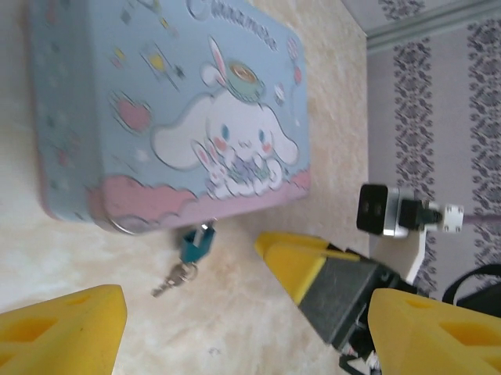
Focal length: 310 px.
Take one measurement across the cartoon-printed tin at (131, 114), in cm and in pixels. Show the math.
Real span: about 18.0 cm
Edges: (36, 118), (306, 107)
Span in pixels = sqrt((306 - 36)^2 + (118 - 107)^2) = 270 px
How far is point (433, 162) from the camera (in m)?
0.62
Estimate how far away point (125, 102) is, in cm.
12.2
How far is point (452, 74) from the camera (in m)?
0.61
